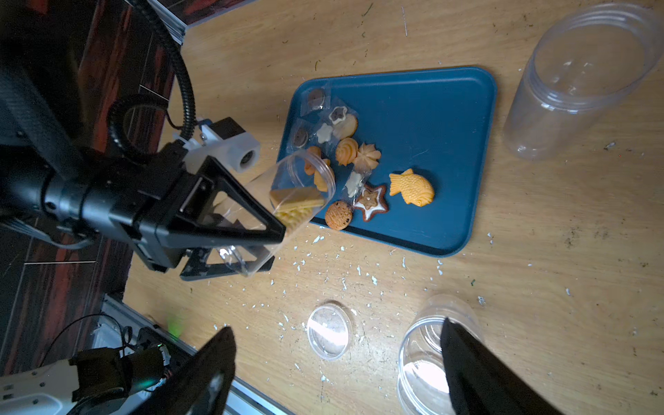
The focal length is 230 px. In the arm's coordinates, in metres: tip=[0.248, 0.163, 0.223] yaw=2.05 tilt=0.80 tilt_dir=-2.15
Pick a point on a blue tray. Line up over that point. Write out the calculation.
Blue tray: pixel (449, 144)
Going straight down, the gripper lands at: (417, 287)
Offset right in the picture ~ 0.049 m
Offset up in the picture ~ 0.164 m
Picture right, in the arm's axes = (cos(yaw), sin(yaw)) = (cos(2.05), sin(2.05)) = (-0.461, 0.887)
Picture up, in the arm's axes = (-sin(yaw), cos(yaw)) = (-0.887, -0.461)
Move = offset right * picture right + offset up * picture up = 0.049 * (-0.461, 0.887) + 0.164 * (-0.887, -0.461) = (-0.168, -0.032) m
New position = tip + move = (0.248, 0.163) + (-0.168, -0.032) = (0.080, 0.131) m
Length of the move = sqrt((-0.168)**2 + (-0.032)**2) = 0.171 m
Lined up before moving (within 0.02 m)? 0.171 >= 0.02, so no
